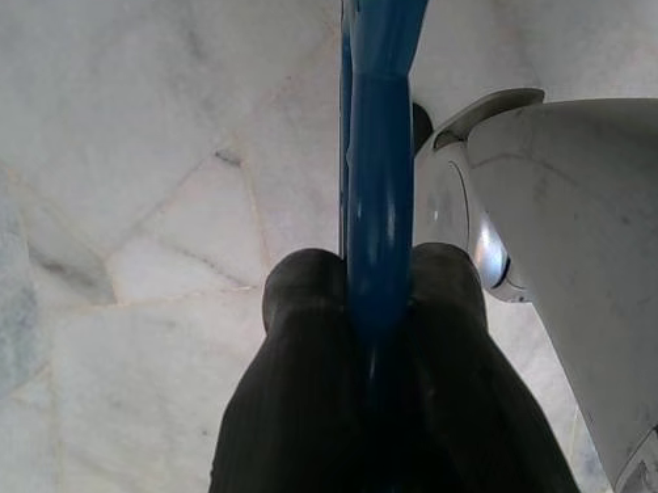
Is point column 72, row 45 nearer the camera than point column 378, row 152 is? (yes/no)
no
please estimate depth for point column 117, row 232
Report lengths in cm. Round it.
63
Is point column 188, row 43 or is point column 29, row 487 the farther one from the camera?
point column 29, row 487
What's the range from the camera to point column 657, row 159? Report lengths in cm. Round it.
14
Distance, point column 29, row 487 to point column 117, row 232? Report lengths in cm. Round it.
41
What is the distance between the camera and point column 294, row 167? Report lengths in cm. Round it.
60
